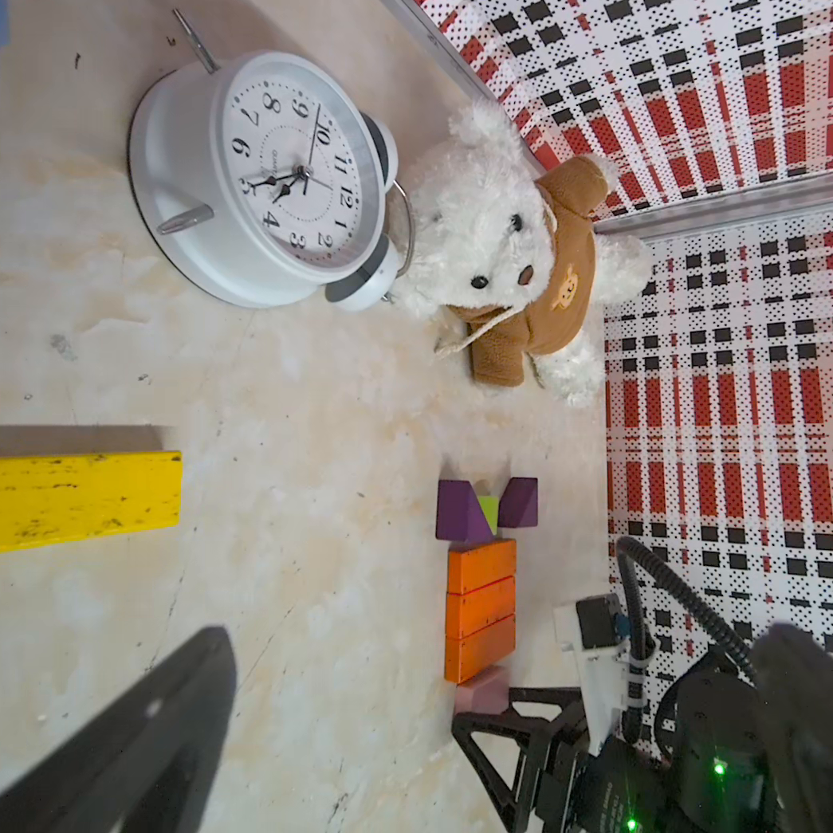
- To make 'the teddy bear is ___ the camera than the alarm clock' false, which would you put in the blank, farther from or closer to?
= closer to
- Tapping the teddy bear on its right side as the camera sees it: will that move the teddy bear away from the alarm clock?
= no
- Suppose someone mistakenly exchanged the positions of the teddy bear and the alarm clock. Would the teddy bear end up on the right or left of the alarm clock from this camera's view?
= left
